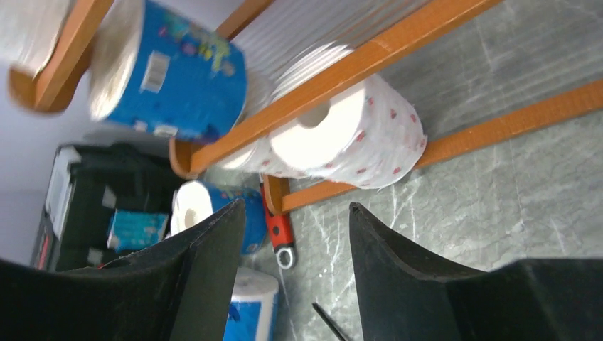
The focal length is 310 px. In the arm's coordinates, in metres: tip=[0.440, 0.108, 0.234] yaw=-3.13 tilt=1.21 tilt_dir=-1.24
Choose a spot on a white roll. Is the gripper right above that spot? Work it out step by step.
White roll: at (32, 18)
Where the gripper would land: (445, 223)
Error right in the image ≈ -0.139 m
Error up in the image ≈ 0.123 m
Image right, in the arm's axes = (cos(yaw), sin(yaw)) = (cos(-3.13), sin(-3.13)) = (-1.000, -0.012)
Image up, in the arm's axes = (-sin(yaw), cos(yaw)) = (0.012, -1.000)
Move = error right × image right + error up × image up = -0.139 × (-1.000, -0.012) + 0.123 × (0.012, -1.000) = (0.140, -0.121) m
Target = tip + move = (0.440, 0.108) + (0.140, -0.121) = (0.580, -0.013) m
Length of the move = √(0.140² + (-0.121)²) = 0.185 m
Lined up (within 0.02 m)? 0.185 ≥ 0.02, so no
